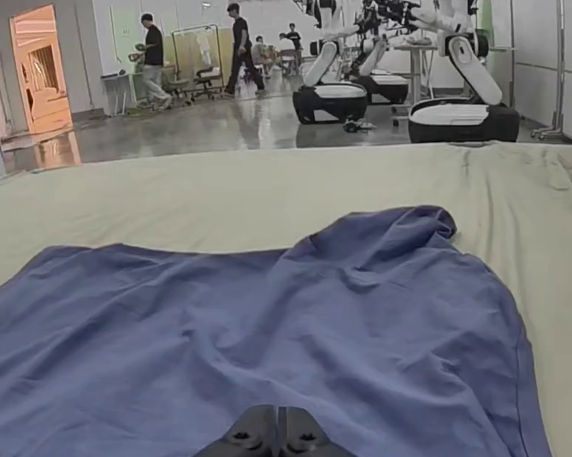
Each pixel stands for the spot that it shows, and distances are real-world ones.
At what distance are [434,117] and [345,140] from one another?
3.265 ft

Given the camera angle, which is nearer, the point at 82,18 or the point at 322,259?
the point at 322,259

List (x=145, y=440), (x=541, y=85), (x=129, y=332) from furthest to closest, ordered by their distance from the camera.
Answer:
1. (x=541, y=85)
2. (x=129, y=332)
3. (x=145, y=440)

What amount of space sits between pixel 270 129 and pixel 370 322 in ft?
12.868

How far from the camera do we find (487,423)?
24.7cm

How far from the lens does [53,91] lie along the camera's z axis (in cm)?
705.3

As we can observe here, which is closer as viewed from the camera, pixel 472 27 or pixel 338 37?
pixel 472 27

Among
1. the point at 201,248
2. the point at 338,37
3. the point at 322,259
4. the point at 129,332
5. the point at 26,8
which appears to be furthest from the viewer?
the point at 26,8

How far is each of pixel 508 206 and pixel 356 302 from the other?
0.384 m

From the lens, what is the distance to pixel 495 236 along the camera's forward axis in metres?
0.540

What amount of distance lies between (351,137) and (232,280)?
10.184ft

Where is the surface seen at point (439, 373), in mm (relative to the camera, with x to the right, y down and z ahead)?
(120, 113, 301)

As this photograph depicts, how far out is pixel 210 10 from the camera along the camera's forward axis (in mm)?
7531

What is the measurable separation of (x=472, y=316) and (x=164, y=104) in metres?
7.459

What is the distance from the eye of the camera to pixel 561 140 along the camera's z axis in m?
2.919

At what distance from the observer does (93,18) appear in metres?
6.306

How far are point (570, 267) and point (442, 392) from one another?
0.291 m

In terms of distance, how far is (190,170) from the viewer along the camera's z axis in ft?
3.350

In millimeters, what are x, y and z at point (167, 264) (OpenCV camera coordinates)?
(-153, 47, 523)

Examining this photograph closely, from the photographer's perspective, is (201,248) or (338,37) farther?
(338,37)

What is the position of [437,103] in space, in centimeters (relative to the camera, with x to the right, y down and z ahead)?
(102.1, -83.7, 262.7)

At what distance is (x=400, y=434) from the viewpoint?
0.862 ft

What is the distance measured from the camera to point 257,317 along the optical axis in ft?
1.311
